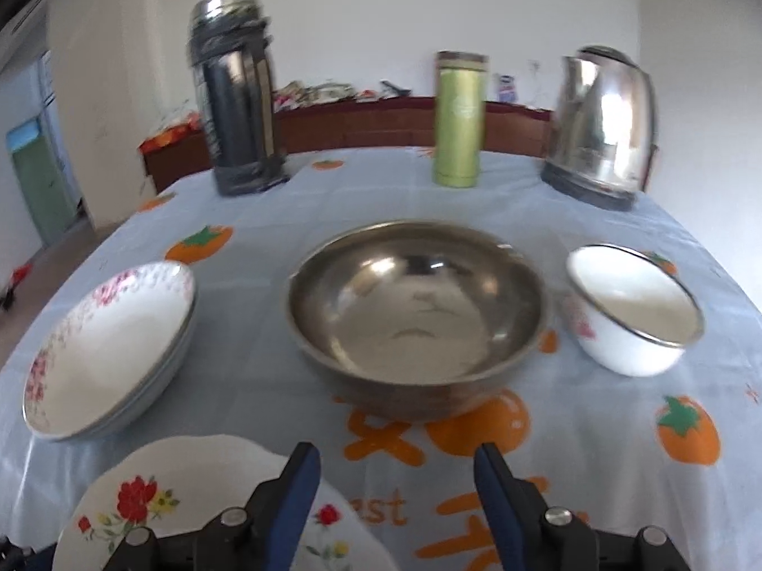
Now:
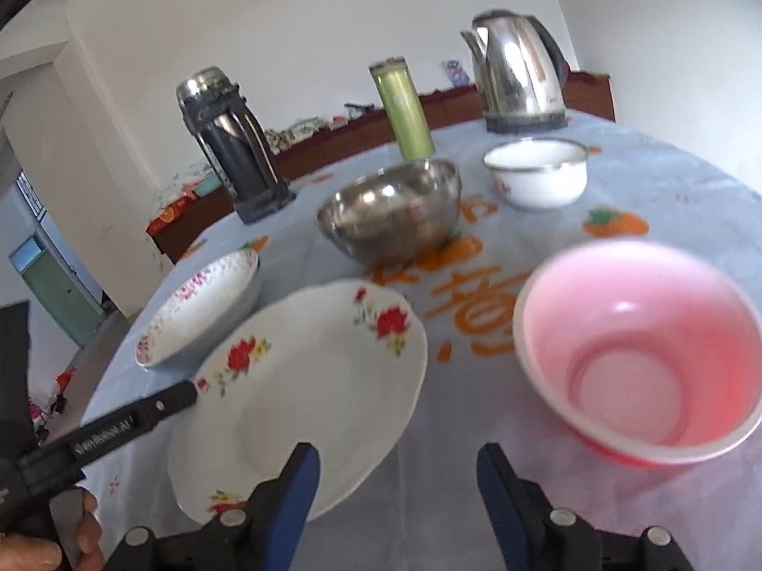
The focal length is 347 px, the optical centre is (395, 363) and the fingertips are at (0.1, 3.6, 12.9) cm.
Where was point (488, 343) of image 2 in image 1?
out of view
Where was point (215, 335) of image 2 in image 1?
[122, 417]
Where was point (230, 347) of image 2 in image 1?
[122, 481]
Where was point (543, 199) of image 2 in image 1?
[626, 363]
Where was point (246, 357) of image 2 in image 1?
[142, 507]
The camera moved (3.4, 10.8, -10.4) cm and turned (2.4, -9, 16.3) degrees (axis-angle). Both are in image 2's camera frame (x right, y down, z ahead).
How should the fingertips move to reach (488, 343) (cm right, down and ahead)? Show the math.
Match in image 1: out of view, so can't triangulate
Depth by eye ~ 19.2 cm
Right of the camera ~ 5.3 cm
Down from the camera ~ -1.2 cm
Offset = (right, down, depth) - fingertips = (5.3, -1.2, 19.2) - (0.1, 3.6, 12.9) = (5.2, -4.8, 6.3) cm
Would closing now pinch that exact spot? no
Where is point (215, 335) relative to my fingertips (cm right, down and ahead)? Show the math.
Match in image 1: (122, 417)
Lens distortion: too large to triangulate
Depth by eye ~ 27.0 cm
Right of the camera ~ -15.5 cm
Down from the camera ~ -2.5 cm
Offset = (right, down, depth) - fingertips = (-15.5, -2.5, 27.0) - (0.1, 3.6, 12.9) = (-15.6, -6.1, 14.1) cm
Would closing now pinch that exact spot? no
